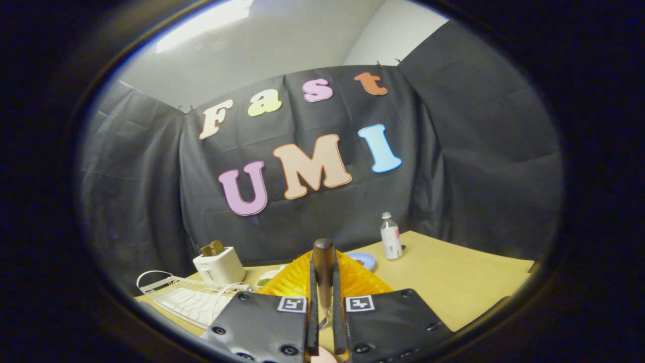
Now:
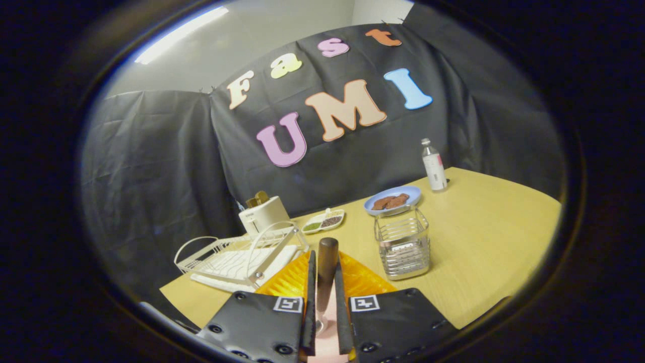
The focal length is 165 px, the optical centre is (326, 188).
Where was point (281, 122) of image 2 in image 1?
[245, 168]
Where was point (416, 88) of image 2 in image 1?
[388, 148]
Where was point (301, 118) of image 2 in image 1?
[266, 169]
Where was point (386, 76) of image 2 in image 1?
[360, 133]
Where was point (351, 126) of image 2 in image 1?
[315, 186]
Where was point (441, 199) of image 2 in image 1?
[394, 268]
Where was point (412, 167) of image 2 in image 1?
[370, 232]
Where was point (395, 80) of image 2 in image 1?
[369, 138]
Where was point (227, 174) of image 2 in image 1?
[185, 208]
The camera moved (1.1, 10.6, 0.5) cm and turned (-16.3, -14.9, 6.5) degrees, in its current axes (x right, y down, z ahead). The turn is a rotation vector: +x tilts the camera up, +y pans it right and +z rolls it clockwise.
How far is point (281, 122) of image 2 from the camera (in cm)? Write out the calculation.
Match in image 1: (245, 168)
Lens distortion: too large to triangulate
Depth by eye ≈ 88.1 cm
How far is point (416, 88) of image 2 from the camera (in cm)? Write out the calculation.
Match in image 1: (388, 148)
Lens distortion: too large to triangulate
Depth by eye ≈ 63.0 cm
